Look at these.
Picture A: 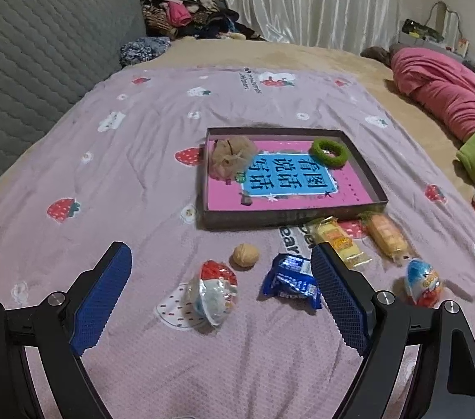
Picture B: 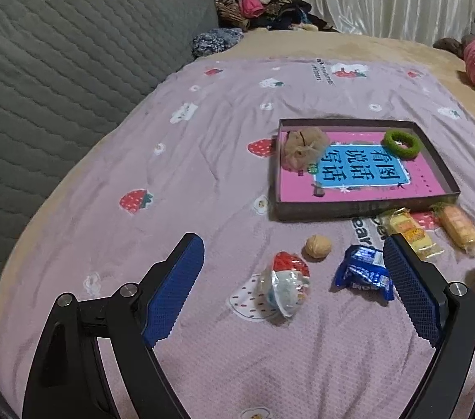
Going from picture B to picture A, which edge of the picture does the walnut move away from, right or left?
right

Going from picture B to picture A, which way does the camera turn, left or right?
right

